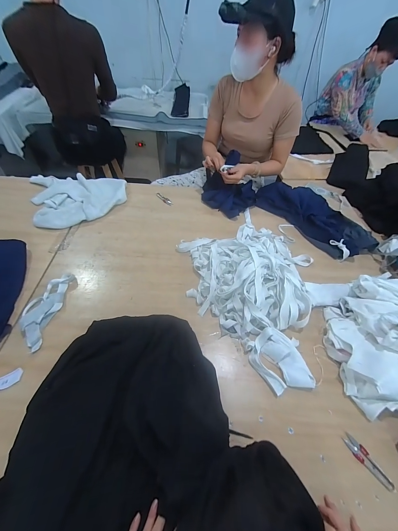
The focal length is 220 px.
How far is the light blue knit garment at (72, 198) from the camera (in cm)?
96.1
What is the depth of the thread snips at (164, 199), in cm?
99.9
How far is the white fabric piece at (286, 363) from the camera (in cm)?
56.2
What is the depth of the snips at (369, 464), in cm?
45.6
